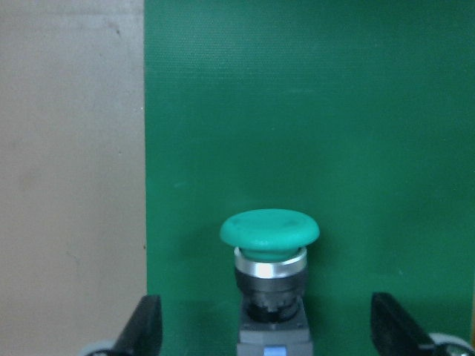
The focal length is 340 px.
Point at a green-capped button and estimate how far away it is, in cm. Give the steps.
Location: (269, 235)
Edges: (220, 235), (318, 235)
Size in the image = 318 - 220 = 98 px
True size ≈ 4.3 cm
Distance from the camera = focal length · true size / size in the image = 340 · 4.3 / 98 = 14.9 cm
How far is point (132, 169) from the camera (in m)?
0.236
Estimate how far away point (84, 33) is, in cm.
23.1
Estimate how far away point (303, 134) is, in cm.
15.2
